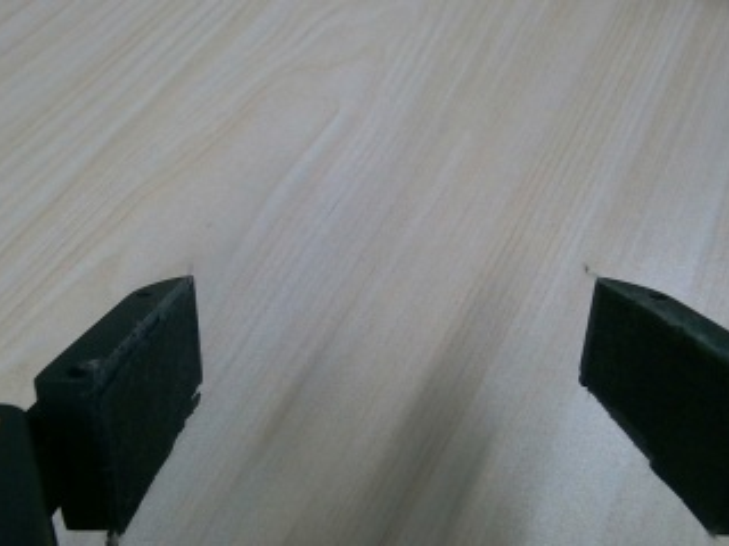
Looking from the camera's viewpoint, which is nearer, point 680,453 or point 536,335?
point 680,453

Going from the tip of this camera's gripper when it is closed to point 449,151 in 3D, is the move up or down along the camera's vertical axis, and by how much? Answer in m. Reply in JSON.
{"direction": "up", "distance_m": 0.048}

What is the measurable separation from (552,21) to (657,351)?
6.26 inches

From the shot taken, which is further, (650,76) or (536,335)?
(650,76)

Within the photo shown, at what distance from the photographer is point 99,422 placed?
0.205 ft

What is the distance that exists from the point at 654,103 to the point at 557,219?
0.206ft

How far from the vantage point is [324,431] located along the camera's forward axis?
129 millimetres

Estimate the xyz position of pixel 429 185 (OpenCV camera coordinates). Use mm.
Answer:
(21, -28, 160)

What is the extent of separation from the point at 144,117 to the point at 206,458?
117mm

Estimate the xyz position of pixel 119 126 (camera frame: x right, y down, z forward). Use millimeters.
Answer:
(-85, -51, 168)

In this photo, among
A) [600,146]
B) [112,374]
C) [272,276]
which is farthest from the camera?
[600,146]

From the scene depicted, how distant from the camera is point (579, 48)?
0.186 m

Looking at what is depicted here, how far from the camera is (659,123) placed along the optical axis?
0.564 feet

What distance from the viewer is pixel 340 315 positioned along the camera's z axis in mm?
142

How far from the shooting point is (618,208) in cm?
15.8

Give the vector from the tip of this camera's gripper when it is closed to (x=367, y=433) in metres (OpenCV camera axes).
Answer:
(-0.005, 0.035, 0.016)

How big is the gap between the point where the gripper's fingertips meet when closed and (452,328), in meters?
0.034

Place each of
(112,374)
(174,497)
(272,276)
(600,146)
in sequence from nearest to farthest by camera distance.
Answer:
(112,374) → (174,497) → (272,276) → (600,146)

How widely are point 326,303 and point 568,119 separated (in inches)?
4.17

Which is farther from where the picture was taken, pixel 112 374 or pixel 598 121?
pixel 598 121

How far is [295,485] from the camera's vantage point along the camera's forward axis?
0.407 feet

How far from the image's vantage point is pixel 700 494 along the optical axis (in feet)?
0.236

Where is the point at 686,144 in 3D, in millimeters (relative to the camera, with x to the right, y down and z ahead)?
(108, -43, 169)

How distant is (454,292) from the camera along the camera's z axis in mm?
146

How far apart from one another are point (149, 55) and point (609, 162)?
0.168 meters

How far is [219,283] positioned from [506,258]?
86mm

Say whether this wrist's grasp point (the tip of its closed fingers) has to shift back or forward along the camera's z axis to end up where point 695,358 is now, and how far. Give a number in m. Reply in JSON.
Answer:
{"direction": "back", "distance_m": 0.042}
